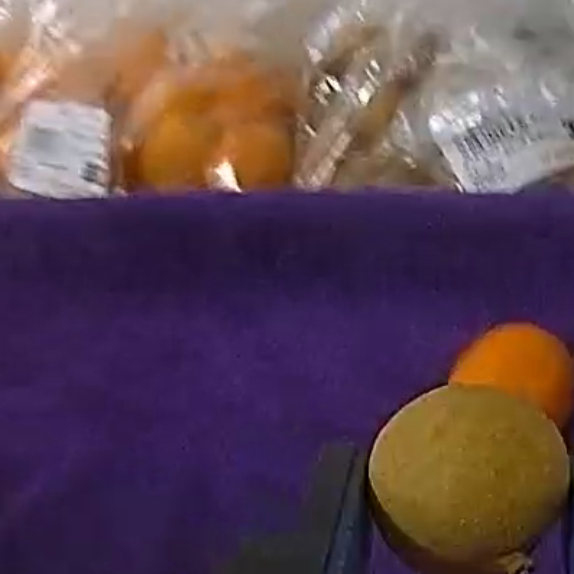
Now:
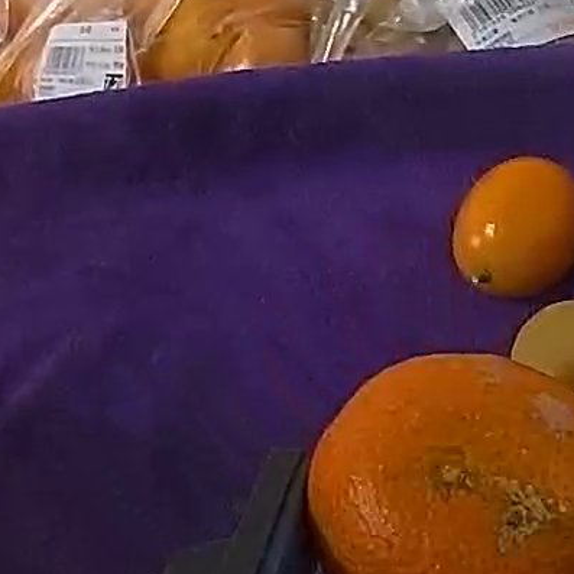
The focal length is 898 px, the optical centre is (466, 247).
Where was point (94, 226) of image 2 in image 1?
[76, 335]
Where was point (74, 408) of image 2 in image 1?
[65, 543]
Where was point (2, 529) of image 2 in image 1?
out of view
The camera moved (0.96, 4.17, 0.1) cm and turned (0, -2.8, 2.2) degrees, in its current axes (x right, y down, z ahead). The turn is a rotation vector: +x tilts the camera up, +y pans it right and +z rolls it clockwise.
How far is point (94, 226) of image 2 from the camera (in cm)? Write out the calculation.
Same point in image 1: (76, 335)
Lens distortion: too large to triangulate
Estimated depth ≈ 28.4 cm
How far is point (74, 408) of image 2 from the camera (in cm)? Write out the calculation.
Same point in image 1: (65, 543)
Lens distortion: too large to triangulate
Estimated depth ≈ 22.2 cm
